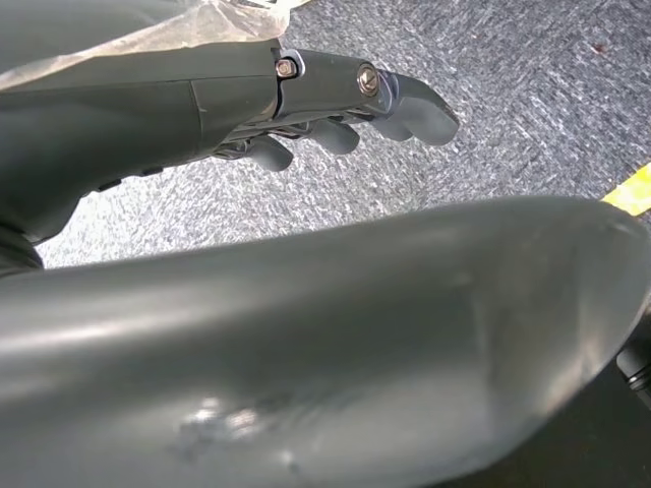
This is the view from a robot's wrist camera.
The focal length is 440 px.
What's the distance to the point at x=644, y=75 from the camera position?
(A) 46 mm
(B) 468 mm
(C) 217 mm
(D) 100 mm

(B)

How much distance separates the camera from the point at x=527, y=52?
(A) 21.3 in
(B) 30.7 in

(A)

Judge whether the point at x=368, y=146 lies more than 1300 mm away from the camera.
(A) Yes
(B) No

(B)

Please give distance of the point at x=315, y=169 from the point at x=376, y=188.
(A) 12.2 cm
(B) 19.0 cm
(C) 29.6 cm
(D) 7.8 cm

(A)

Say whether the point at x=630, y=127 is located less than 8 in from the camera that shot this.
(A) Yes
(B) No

(B)

